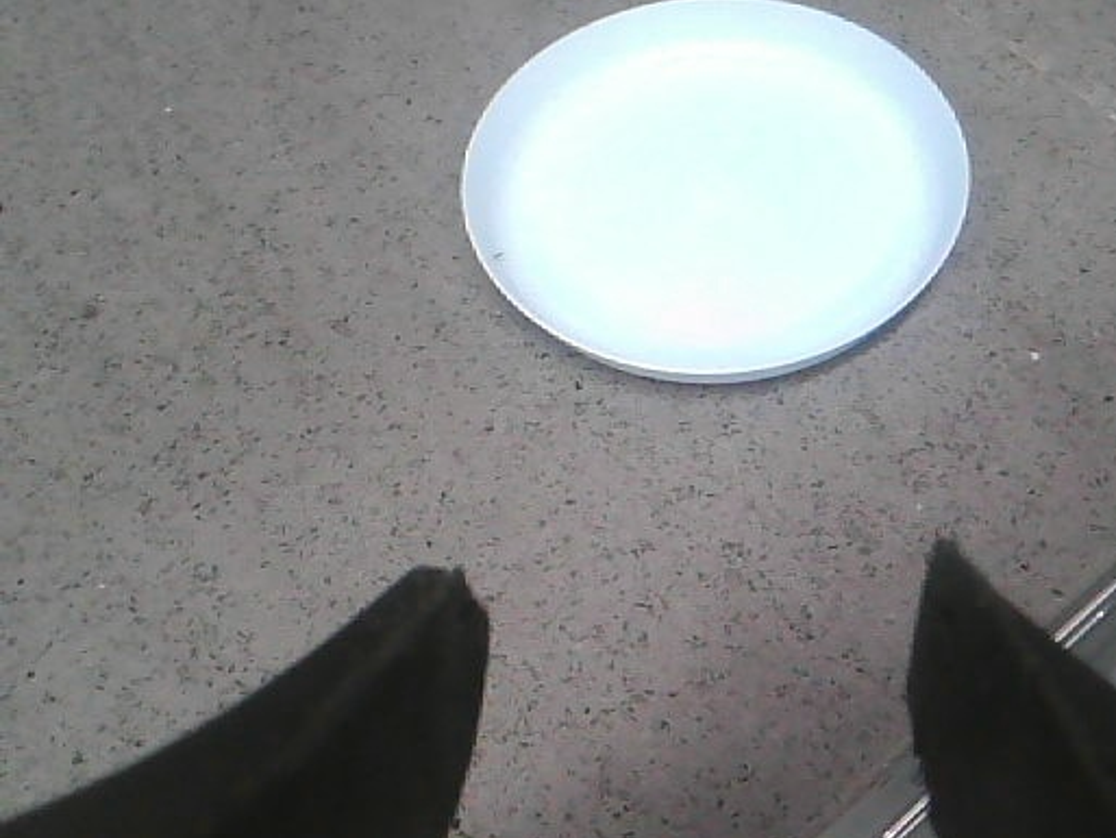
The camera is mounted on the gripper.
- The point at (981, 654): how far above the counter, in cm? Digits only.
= 20.3
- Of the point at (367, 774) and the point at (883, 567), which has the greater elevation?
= point at (367, 774)
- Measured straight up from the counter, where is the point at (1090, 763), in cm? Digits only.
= 22.0
